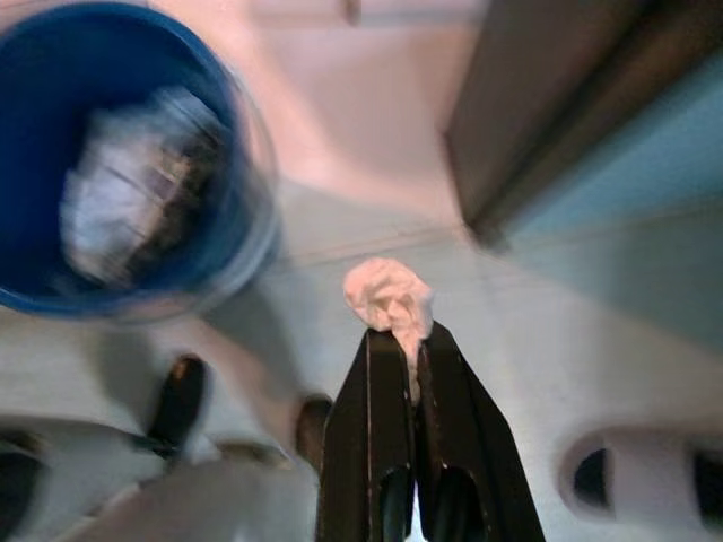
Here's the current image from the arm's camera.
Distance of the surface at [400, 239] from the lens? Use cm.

~67.4 centimetres

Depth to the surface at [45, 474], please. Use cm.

~33.8 centimetres

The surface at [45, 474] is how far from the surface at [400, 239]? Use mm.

~484 millimetres

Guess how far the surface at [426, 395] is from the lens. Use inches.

~3.1 inches

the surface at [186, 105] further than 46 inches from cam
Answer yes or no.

No

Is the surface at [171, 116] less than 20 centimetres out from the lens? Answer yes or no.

No

